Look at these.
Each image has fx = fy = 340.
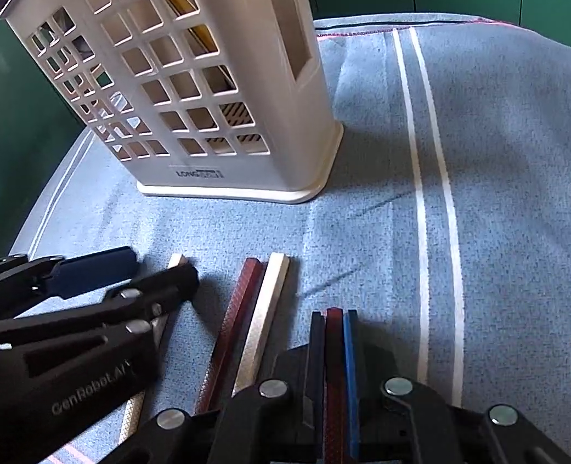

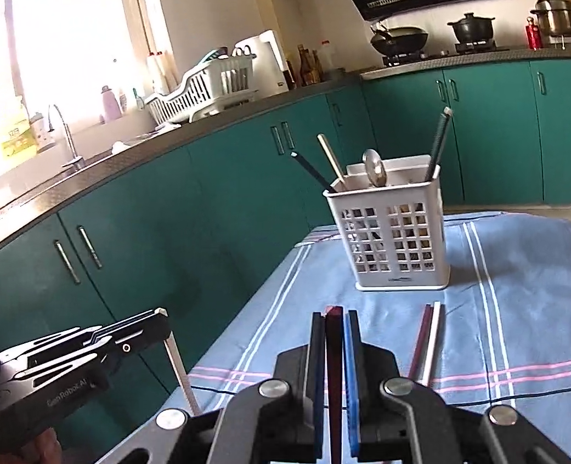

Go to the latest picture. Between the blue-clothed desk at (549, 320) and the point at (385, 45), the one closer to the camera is the blue-clothed desk at (549, 320).
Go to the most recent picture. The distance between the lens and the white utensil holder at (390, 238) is 42.1 cm.
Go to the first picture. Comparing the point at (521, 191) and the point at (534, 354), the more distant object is the point at (521, 191).
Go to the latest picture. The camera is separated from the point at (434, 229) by 38.7 cm.
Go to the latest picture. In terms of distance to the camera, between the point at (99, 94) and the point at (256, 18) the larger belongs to the point at (256, 18).
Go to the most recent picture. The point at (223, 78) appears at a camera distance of 99.4 cm.
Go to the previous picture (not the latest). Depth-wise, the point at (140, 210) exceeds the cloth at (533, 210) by 8.9 cm.
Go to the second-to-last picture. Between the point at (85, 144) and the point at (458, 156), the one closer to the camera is the point at (458, 156).
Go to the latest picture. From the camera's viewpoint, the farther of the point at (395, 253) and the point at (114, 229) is the point at (114, 229).
